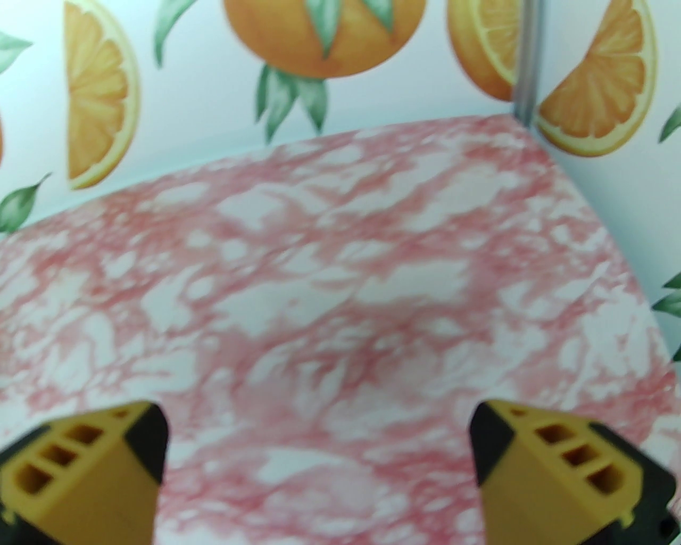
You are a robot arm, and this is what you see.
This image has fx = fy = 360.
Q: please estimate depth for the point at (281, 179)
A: The distance between the lens and the point at (281, 179) is 0.445m.
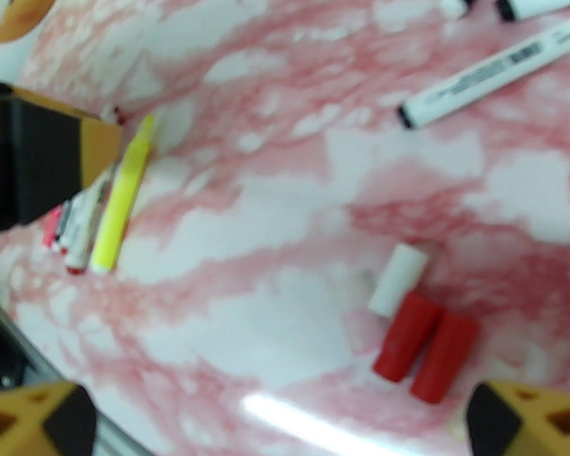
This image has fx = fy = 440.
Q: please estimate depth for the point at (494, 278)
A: The distance between the lens and the point at (494, 278) is 0.170m.
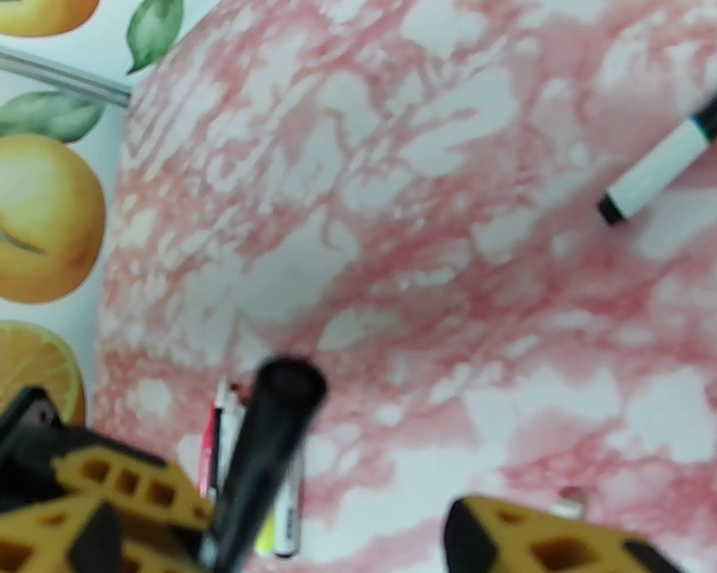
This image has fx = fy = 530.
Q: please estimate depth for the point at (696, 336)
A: The distance between the lens and the point at (696, 336) is 0.185m.
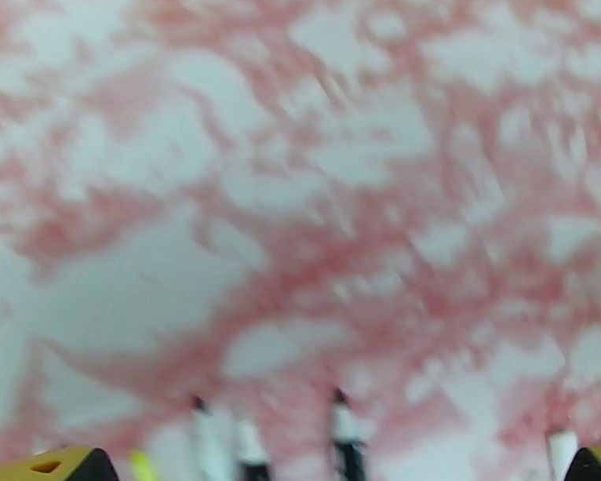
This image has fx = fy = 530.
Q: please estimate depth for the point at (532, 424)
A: The distance between the lens and the point at (532, 424) is 0.275m.
